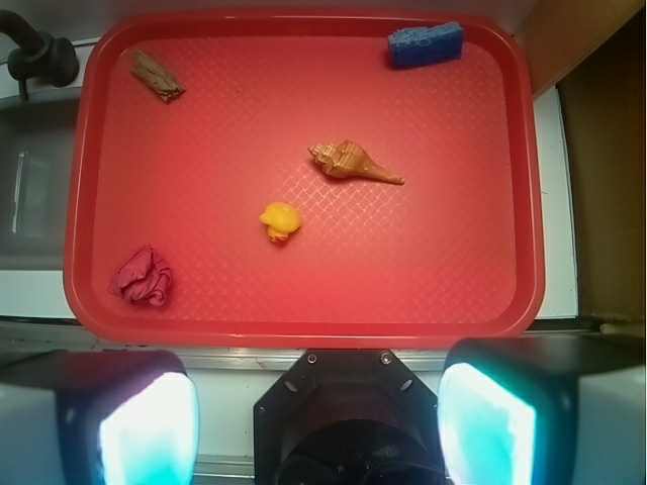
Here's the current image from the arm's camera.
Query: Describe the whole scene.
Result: A red tray seen from above holds a few scattered items: a blue sponge, a tan spiral seashell, a small yellow toy, a crumpled pinkish-red piece of material and a short brown piece that looks like wood or bark. A grey basin with a dark tap is on the left, and brown panels are on the right. Black gripper parts with bright, bluish glowing areas fill the bottom of the view.
Query: I need the actual distance from the red tray at pixel 303,329 to the spot at pixel 299,235, not the on-screen one.
Result: 8.3 cm
Query: What's the z-distance of the red tray at pixel 303,329 from the camera?
Result: 28.7 cm
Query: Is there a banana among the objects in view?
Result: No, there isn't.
Query: Camera distance of the spot at pixel 213,30?
Result: 31.7 cm
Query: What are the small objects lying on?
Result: They are lying on a red tray with rounded corners and a textured surface.
Query: How far is the spot at pixel 45,254 located from the spot at pixel 548,170?
Result: 50.4 cm
